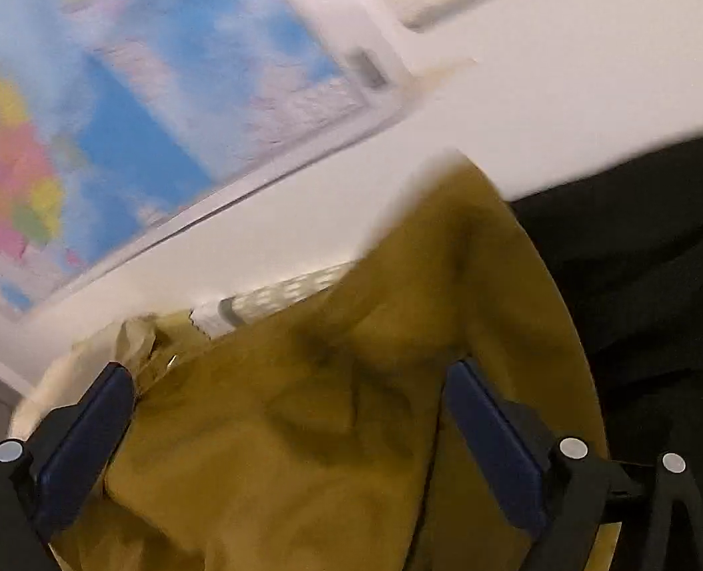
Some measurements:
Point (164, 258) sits 411 millimetres from the camera.
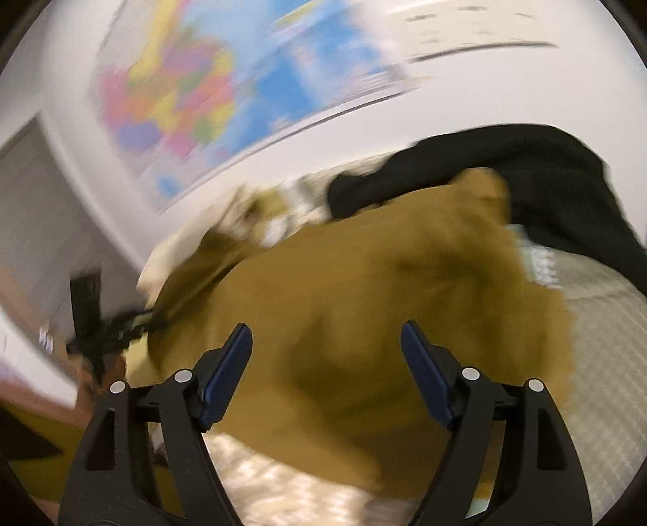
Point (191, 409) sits 60 millimetres from the camera.
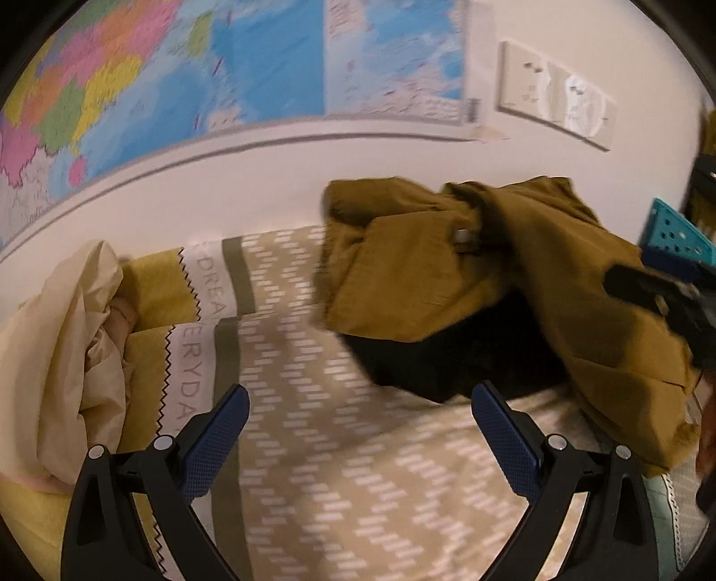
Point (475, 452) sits 161 millimetres from the camera.
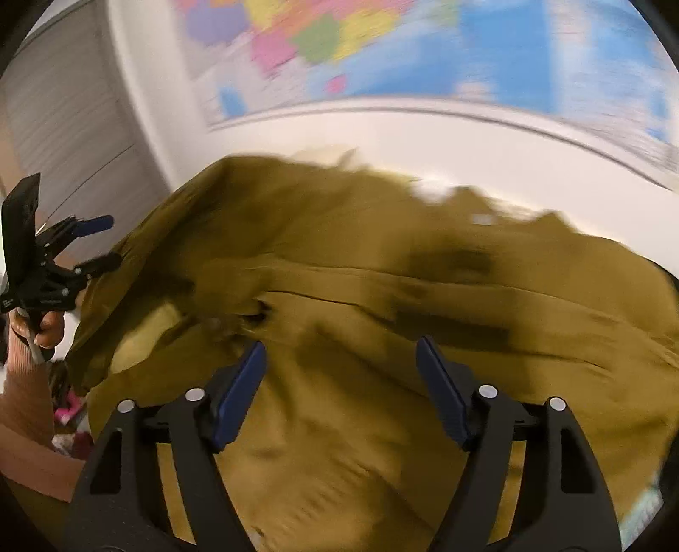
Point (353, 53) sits 244 millimetres from the camera.
